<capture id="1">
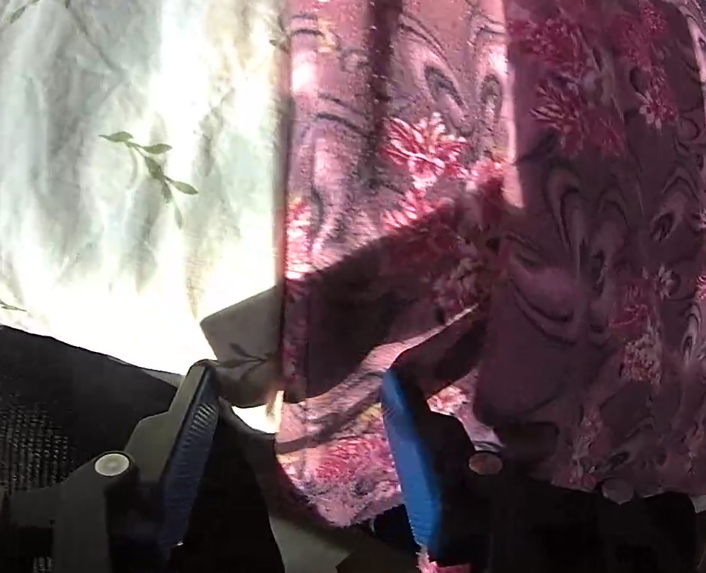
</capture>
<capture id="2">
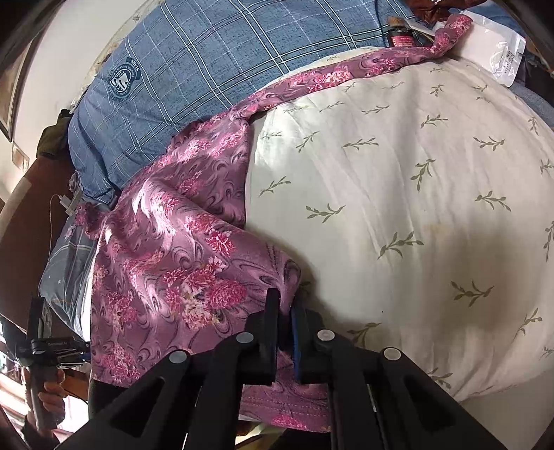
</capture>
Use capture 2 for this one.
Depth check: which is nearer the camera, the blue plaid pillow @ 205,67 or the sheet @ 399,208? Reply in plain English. Going with the sheet.
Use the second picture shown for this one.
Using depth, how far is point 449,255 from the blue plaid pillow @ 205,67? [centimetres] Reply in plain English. Somewhere around 51.1 cm.
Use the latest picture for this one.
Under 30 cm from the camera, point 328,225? yes
